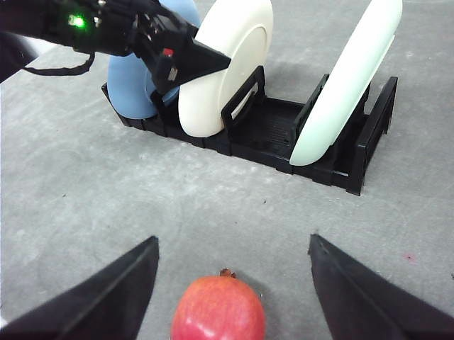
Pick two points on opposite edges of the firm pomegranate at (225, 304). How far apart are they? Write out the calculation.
Real size: about 6.7 cm
Edge pixels: (178, 304), (261, 304)
Size in the image = 261 - 178 = 83 px
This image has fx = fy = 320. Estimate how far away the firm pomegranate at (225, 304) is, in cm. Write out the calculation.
Distance from the camera = focal length * real size / size in the image = 320 * 6.7 / 83 = 25.8 cm
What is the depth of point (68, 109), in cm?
62.1
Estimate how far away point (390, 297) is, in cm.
8.0
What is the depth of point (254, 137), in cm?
45.0
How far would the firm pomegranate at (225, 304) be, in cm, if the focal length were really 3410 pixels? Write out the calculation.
Distance from the camera = focal length * real size / size in the image = 3410 * 6.7 / 83 = 275.3 cm
